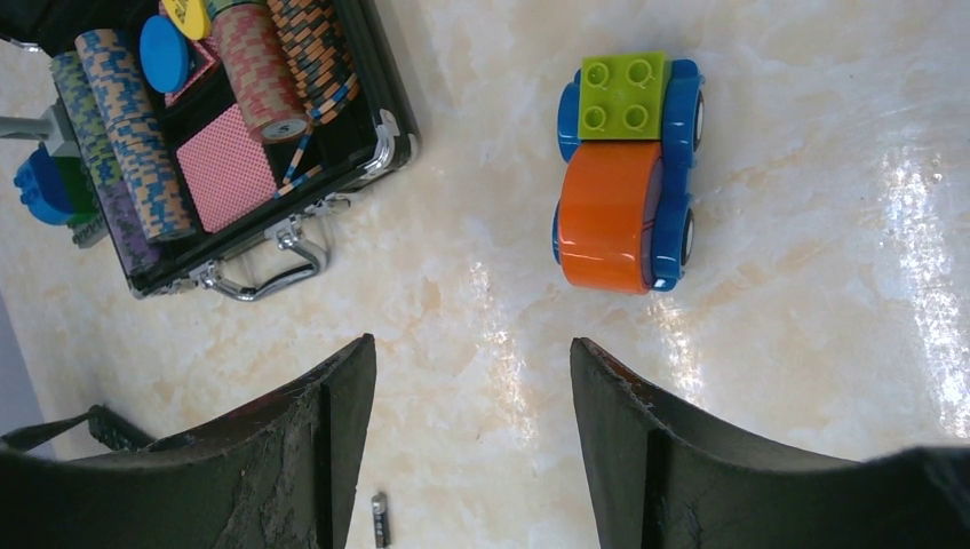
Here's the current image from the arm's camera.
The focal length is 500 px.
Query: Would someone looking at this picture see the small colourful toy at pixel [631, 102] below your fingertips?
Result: No.
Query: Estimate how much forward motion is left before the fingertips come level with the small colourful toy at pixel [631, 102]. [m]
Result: It's 0.094 m.
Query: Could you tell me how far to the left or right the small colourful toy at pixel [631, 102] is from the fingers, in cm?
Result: From here, 6.1 cm right.
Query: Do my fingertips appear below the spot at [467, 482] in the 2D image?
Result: No.
